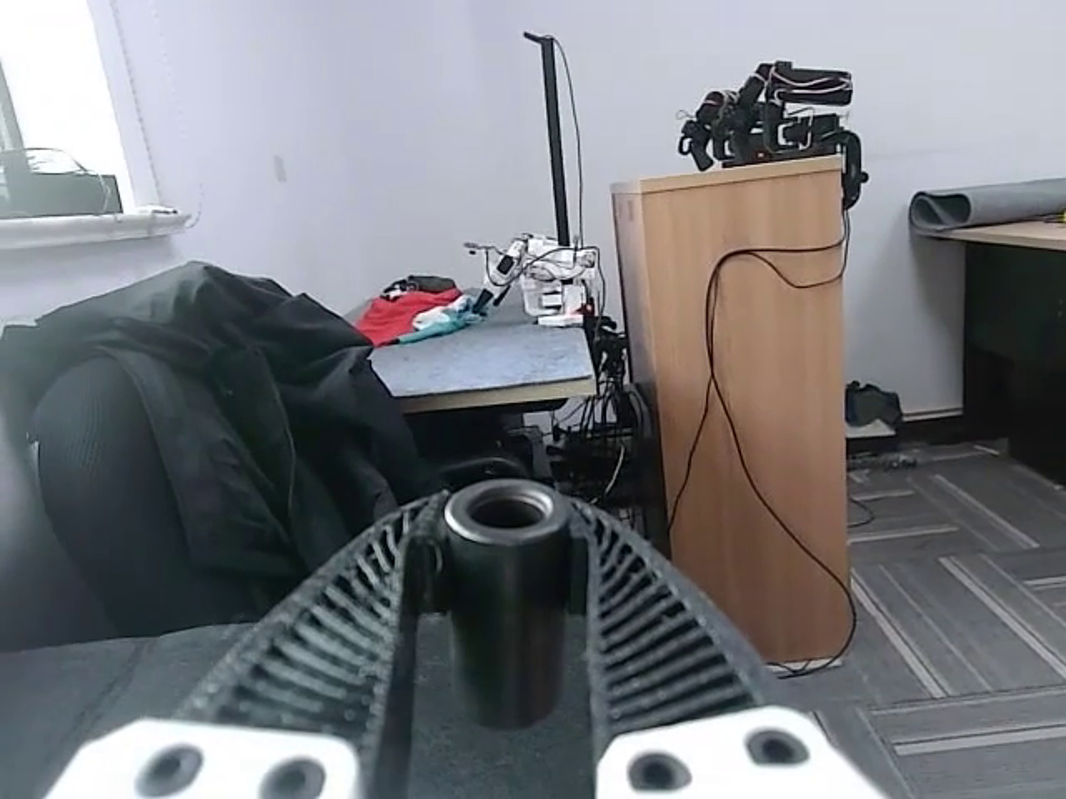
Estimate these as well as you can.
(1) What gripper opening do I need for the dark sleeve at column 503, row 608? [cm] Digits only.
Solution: 2.0
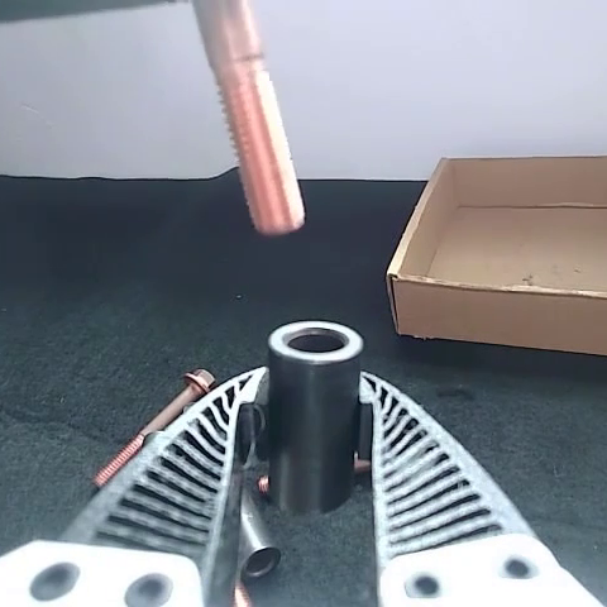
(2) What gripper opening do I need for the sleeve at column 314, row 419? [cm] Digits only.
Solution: 2.0
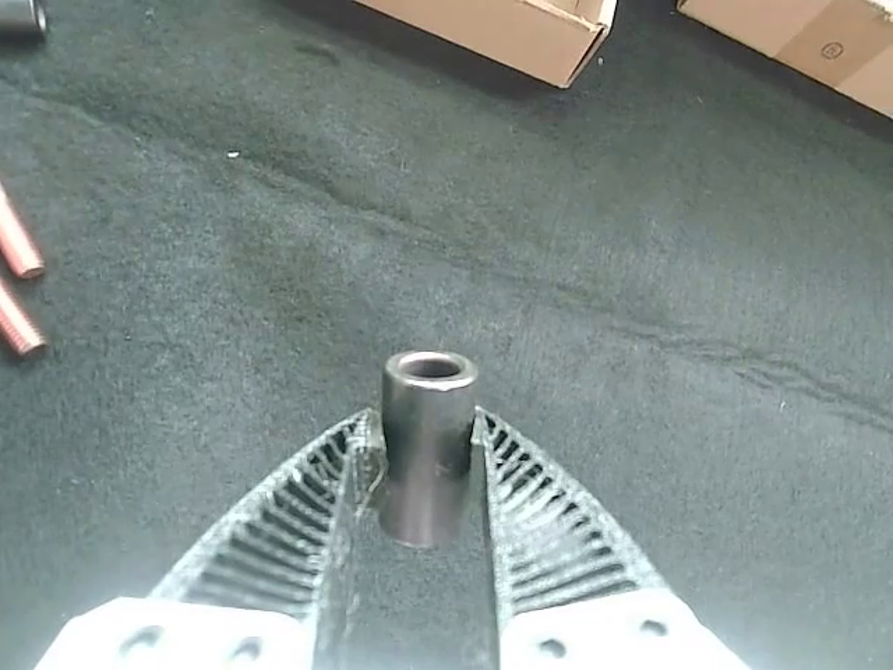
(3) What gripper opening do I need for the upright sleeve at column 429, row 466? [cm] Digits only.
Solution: 1.6
